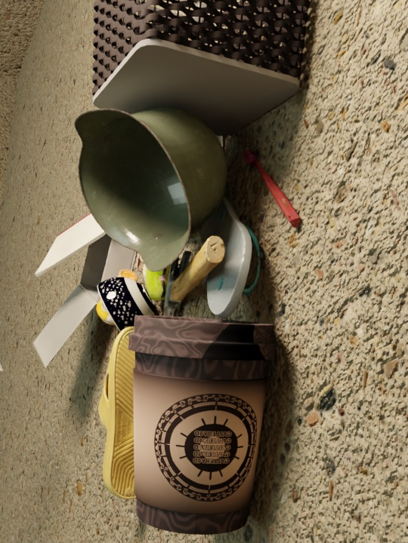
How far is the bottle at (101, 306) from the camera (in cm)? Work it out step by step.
Edge pixels: (128, 269), (101, 321)
Actual size ≈ 11.0 cm
Size in the image = √((128 − 101)² + (321 − 269)²) = 59 px
Focal length ≈ 690 px
Depth = focal length × actual size / size in the image = 690 × 11.0 / 59 = 128.6 cm
